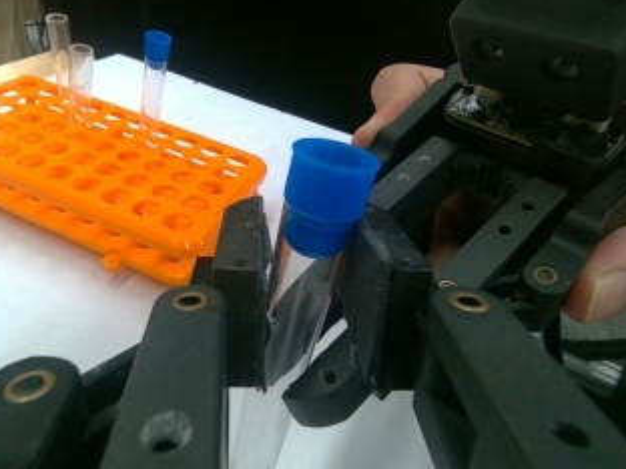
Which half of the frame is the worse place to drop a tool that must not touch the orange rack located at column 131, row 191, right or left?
left
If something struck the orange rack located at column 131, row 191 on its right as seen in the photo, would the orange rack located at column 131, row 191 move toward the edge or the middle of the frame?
the edge
